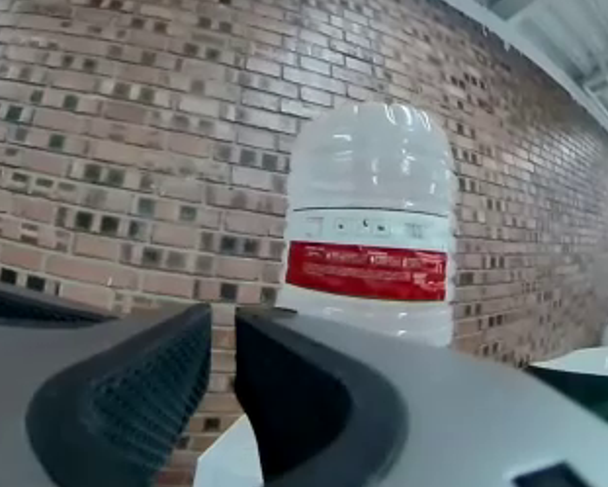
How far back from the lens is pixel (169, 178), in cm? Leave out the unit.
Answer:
65.4
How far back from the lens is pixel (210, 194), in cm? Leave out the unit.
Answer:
70.3
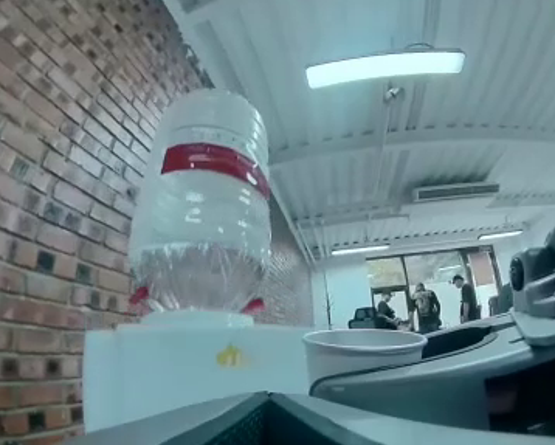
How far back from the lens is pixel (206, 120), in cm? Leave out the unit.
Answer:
38.4
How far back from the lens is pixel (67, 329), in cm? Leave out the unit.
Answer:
39.6
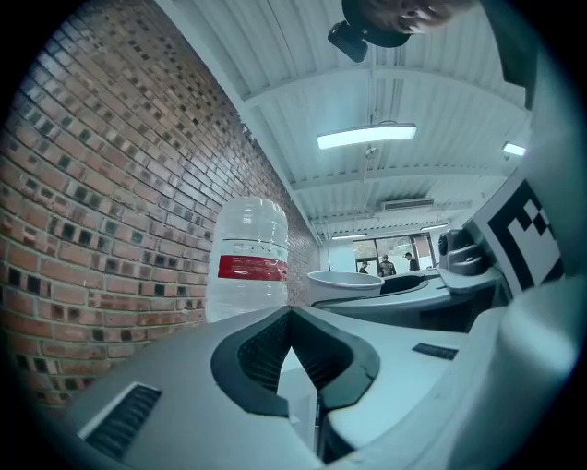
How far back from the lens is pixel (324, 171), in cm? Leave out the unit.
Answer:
229.6
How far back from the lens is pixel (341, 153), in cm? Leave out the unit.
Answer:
190.9
